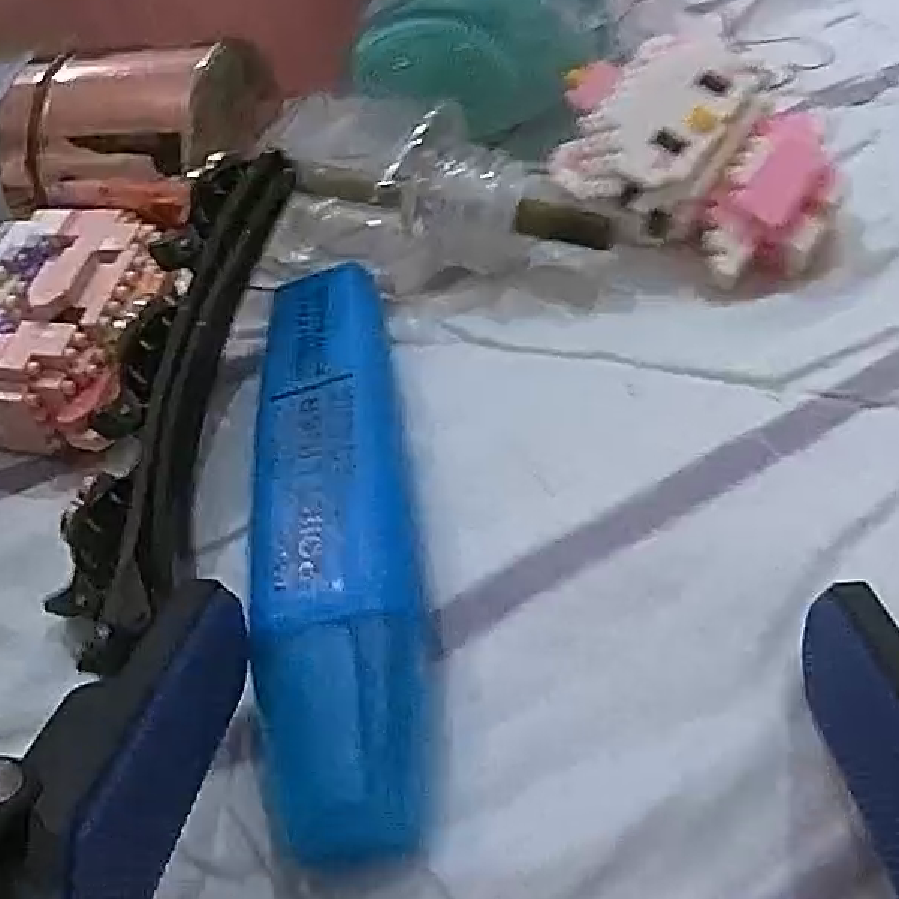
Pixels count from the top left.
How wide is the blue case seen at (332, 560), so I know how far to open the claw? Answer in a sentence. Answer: It's about 23 mm across.
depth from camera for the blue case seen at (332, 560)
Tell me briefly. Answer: Looks like 120 mm.
